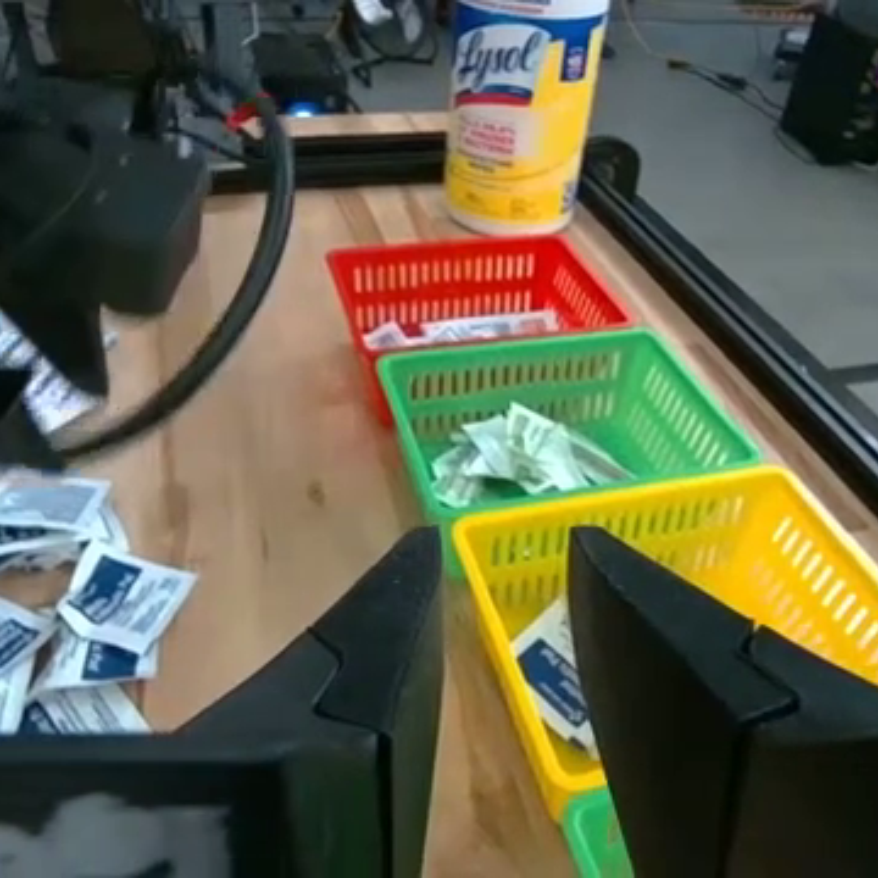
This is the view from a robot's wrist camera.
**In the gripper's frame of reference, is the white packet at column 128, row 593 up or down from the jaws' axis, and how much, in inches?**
Move the gripper 4.9 inches down.

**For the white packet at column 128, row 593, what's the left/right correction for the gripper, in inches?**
Should be 5.8 inches to the left.

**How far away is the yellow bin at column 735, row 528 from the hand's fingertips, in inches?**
roughly 10.8 inches

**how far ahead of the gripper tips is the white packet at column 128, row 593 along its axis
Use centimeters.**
Close to 19.3 centimeters.

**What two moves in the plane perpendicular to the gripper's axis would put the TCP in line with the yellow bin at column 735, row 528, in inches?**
Shift 4.6 inches to the right and 4.3 inches down.

